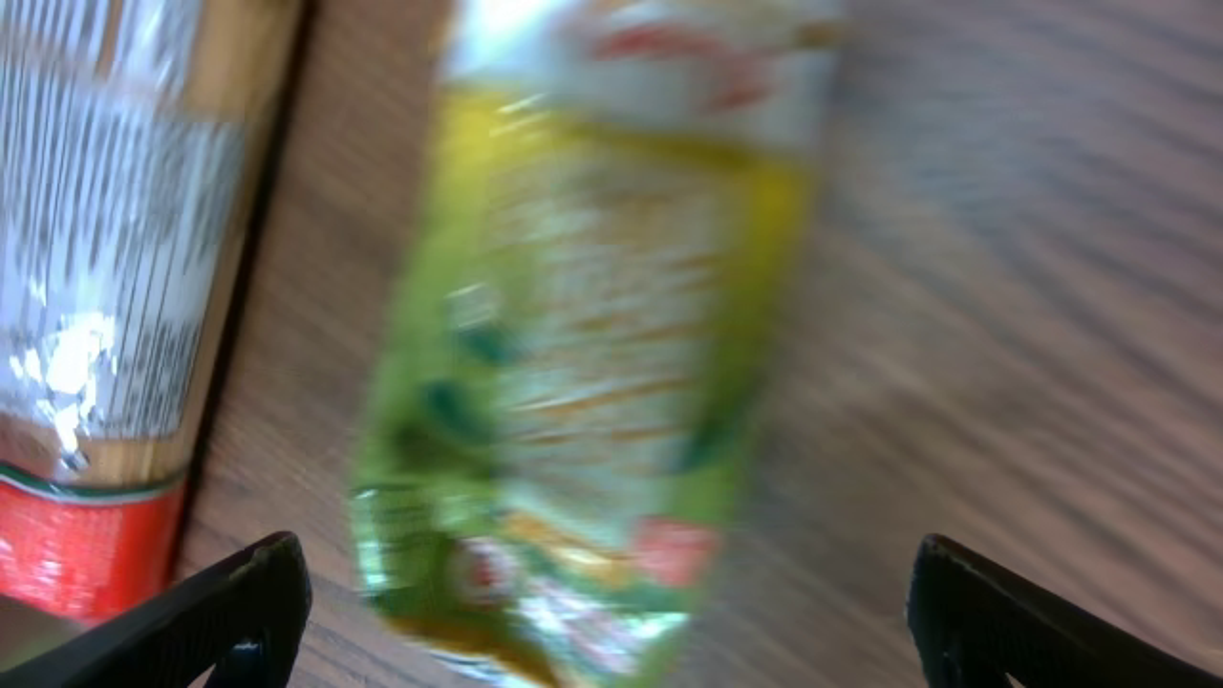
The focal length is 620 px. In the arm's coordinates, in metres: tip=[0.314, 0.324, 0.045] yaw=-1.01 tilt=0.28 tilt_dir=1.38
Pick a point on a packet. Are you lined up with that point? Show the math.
Packet: pixel (555, 455)
Going straight down, the gripper lands at: (622, 521)
Error right in the picture ~ -0.012 m
Error up in the picture ~ 0.011 m
Picture right, in the arm's axes = (cos(yaw), sin(yaw)) = (cos(-1.01), sin(-1.01)) = (0.532, -0.847)
Picture up, in the arm's axes = (-sin(yaw), cos(yaw)) = (0.847, 0.532)
Move = error right * picture right + error up * picture up = -0.012 * (0.532, -0.847) + 0.011 * (0.847, 0.532) = (0.003, 0.016) m
New position = tip + move = (0.314, 0.324) + (0.003, 0.016) = (0.317, 0.340) m
Distance to move = sqrt(0.003**2 + 0.016**2) = 0.016 m
Lined up (within 0.02 m)? 0.016 < 0.02, so yes
